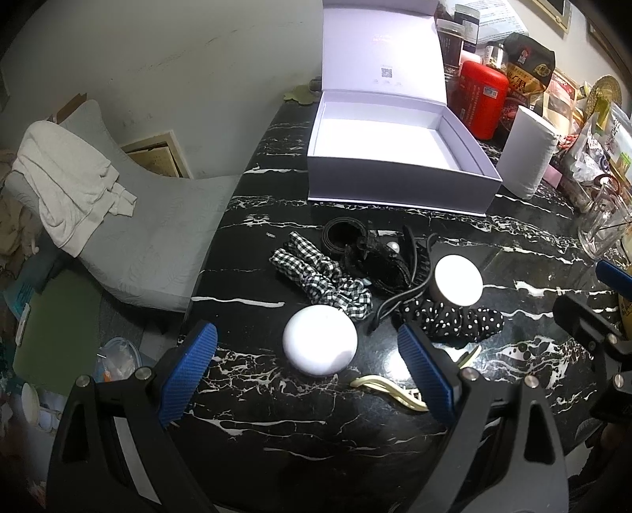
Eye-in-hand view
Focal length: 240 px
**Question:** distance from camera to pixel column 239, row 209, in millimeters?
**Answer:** 270 millimeters

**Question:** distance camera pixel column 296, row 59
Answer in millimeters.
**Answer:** 472 millimeters

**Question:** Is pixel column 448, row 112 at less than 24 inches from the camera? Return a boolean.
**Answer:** true

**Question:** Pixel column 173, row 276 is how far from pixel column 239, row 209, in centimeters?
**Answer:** 39.9 centimeters

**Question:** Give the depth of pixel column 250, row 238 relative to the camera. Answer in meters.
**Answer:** 0.244 meters

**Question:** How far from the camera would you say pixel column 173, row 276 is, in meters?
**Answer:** 0.548 meters

